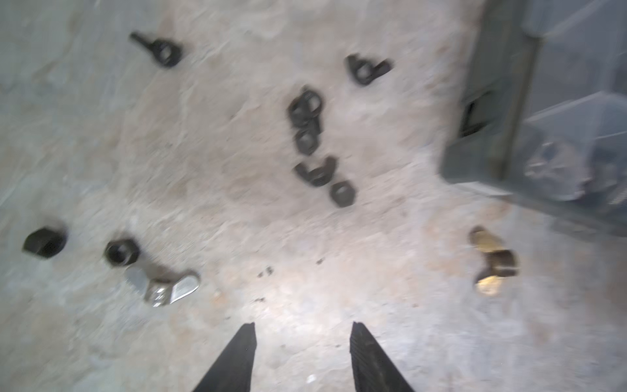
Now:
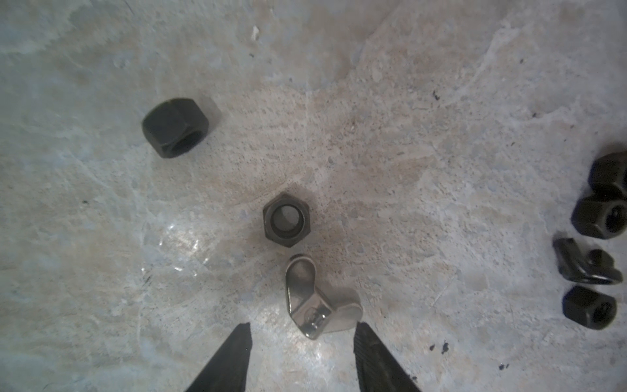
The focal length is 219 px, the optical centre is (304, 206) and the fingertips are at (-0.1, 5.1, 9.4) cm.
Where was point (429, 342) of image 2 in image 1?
[257, 272]
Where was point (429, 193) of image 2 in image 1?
[198, 192]
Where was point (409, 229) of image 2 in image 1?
[200, 217]
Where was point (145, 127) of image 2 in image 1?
[26, 250]
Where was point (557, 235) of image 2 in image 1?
[296, 165]
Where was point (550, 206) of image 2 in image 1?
[278, 154]
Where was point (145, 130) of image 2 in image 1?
[26, 252]
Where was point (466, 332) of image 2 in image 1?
[277, 253]
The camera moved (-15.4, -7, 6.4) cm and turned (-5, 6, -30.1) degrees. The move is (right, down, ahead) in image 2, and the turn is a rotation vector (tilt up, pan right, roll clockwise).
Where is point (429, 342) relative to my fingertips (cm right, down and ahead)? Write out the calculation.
In image 1: (257, 272)
Lens distortion: small
Corrected for the turn = (257, 272) rotated by (5, -6, 30.1) degrees = (212, 216)
Shift in x = 212 - 429 = -217 px
Pixels from centre = 212 - 304 = -92 px
Depth = (focal length * move right - pixels from centre * move ahead) / shift = (219 * (-15.4) - (-92) * 6.4) / (-217) = (-3372.6 - (-588.8)) / (-217) = -2783.8 / (-217) = 12.8 cm
Right of the camera: about 7.4 cm
Down from the camera: about 7.4 cm
Offset = (right, down, depth) - fingertips = (7.4, 7.4, 12.8) - (-0.1, 5.1, 9.4) = (7.5, 2.3, 3.4) cm
If I closed now, would that point be between the fingertips? no
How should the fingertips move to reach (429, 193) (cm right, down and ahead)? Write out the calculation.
In image 1: (198, 192)
Lens distortion: small
Corrected for the turn = (198, 192) rotated by (5, -6, 30.1) degrees = (195, 111)
Shift in x = 195 - 429 = -234 px
Pixels from centre = 195 - 304 = -109 px
Depth = (focal length * move right - pixels from centre * move ahead) / shift = (219 * (-15.4) - (-109) * 6.4) / (-234) = (-3372.6 - (-697.6)) / (-234) = -2675 / (-234) = 11.4 cm
Right of the camera = (x - centre x) * depth / focal length = (429 - 304) * 11.4 / 219 = 6.5 cm
Down from the camera = (y - centre y) * depth / focal length = (193 - 206) * 11.4 / 219 = -0.7 cm
Offset = (right, down, depth) - fingertips = (6.5, -0.7, 11.4) - (-0.1, 5.1, 9.4) = (6.6, -5.8, 2.0) cm
If I closed now, would that point be between the fingertips? no
